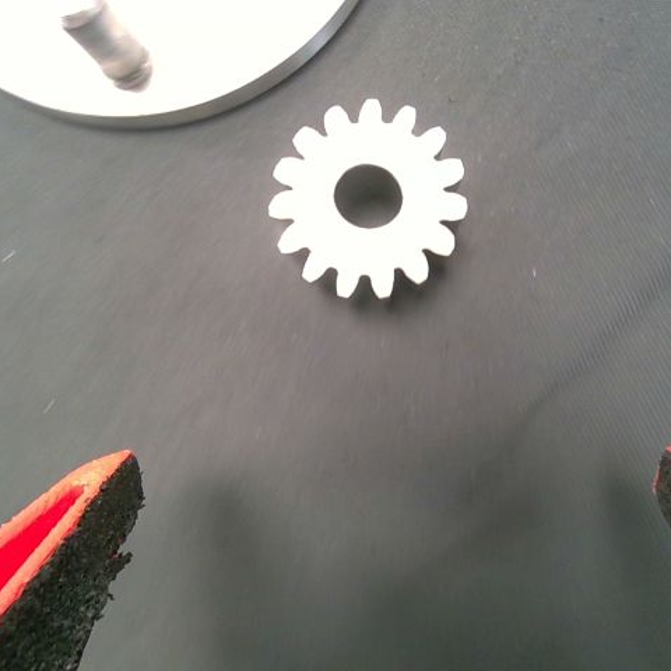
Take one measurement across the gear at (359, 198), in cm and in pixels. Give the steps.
True span ≈ 4.0 cm
Edges: (273, 198), (464, 198)
Span in the image = 464 − 273 = 191 px
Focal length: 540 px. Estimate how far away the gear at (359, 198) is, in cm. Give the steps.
Depth = focal length × true span / span in the image = 540 × 4.0 / 191 = 11.3 cm
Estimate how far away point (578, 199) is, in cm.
13.4
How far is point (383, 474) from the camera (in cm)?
13.3
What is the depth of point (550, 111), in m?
0.135
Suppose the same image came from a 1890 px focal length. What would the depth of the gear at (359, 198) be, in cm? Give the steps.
Depth = focal length × true span / span in the image = 1890 × 4.0 / 191 = 39.6 cm
